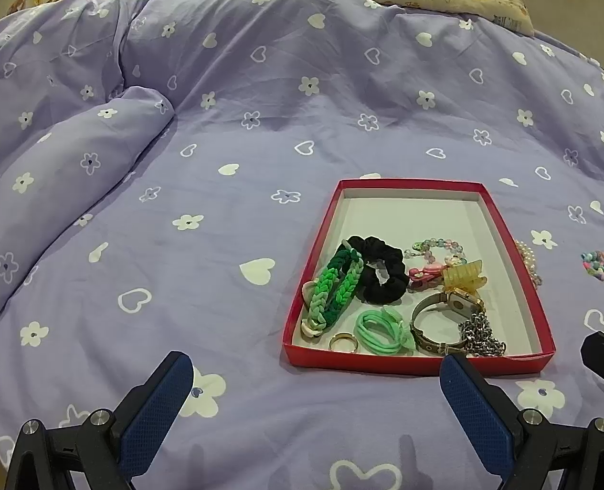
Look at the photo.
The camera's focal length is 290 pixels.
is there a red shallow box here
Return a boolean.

True

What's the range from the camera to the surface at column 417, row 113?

52.2 cm.

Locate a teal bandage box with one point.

Not in frame.

